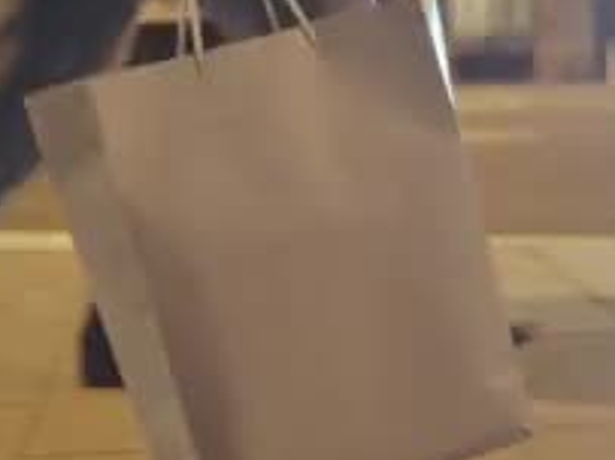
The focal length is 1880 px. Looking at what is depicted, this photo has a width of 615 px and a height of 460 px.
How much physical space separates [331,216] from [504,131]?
1166 cm

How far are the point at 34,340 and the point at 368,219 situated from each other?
2672mm

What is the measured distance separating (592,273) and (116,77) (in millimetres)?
3842

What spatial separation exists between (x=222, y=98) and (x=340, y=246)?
26 centimetres

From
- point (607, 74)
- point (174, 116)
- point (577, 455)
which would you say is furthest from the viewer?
point (607, 74)

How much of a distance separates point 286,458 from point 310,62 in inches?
20.5

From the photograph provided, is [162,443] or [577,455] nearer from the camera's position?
[162,443]

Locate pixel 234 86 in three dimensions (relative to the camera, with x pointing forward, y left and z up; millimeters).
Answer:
(2439, 95, 187)

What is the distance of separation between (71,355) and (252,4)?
218cm

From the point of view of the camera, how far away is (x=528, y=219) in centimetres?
829

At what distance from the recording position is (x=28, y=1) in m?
3.02

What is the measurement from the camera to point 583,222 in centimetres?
813

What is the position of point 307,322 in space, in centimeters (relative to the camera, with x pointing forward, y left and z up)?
(249, 0, -12)

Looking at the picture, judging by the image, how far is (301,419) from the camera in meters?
2.49

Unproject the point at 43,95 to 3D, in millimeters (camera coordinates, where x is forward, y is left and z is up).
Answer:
(2405, 338, 173)

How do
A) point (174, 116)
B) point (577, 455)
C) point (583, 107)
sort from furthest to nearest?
point (583, 107) → point (577, 455) → point (174, 116)

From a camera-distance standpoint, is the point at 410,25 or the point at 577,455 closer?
the point at 410,25

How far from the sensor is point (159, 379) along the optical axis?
2.46 metres

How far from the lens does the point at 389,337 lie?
2.56m

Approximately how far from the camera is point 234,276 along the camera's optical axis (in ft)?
7.98

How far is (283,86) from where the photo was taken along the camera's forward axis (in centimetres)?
246

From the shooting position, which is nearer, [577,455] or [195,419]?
[195,419]

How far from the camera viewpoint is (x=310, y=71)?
2.49 metres
